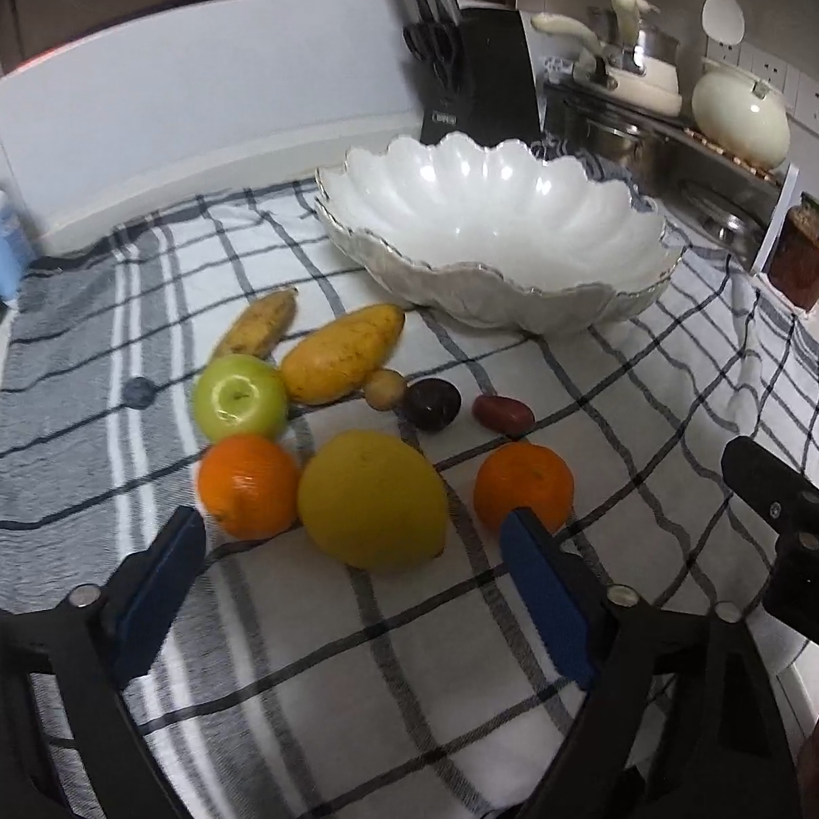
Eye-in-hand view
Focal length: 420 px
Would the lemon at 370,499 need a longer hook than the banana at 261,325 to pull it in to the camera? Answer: no
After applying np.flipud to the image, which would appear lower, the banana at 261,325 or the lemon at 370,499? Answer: the banana
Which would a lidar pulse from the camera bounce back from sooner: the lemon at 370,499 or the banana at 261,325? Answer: the lemon
